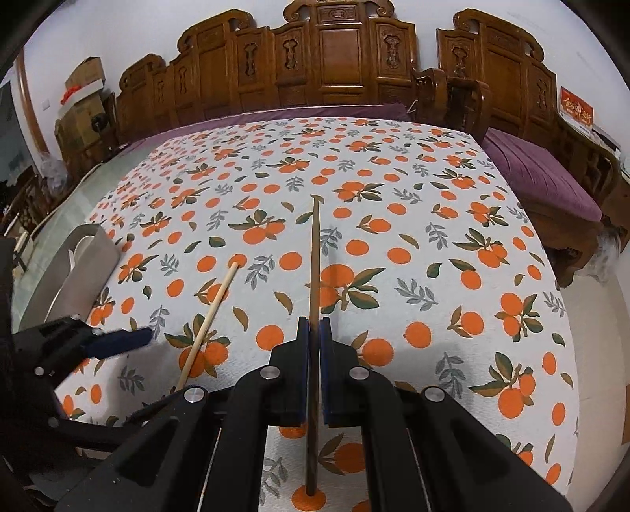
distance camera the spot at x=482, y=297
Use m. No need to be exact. 0.17 meters.
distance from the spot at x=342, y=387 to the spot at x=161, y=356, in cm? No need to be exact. 17 centimeters.
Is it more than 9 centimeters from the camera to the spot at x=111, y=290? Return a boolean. True
